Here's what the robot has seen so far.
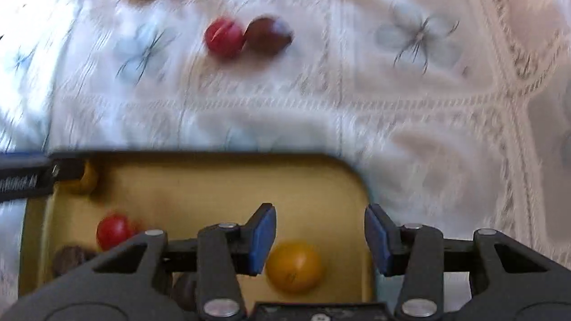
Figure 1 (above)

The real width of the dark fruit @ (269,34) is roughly 3.5 centimeters.
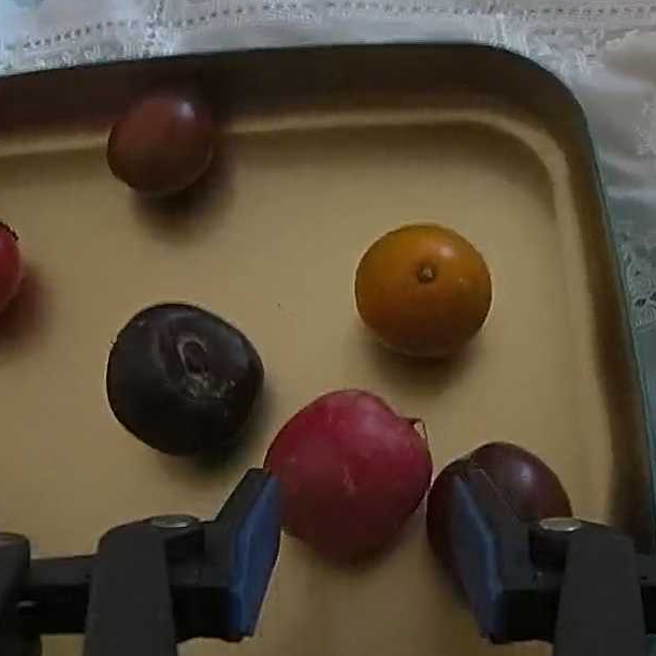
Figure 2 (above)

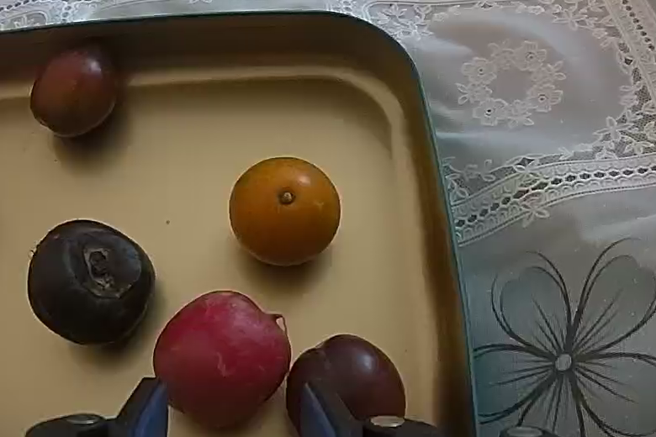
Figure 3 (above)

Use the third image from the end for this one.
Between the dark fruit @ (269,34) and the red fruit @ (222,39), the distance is 4.0 centimeters.
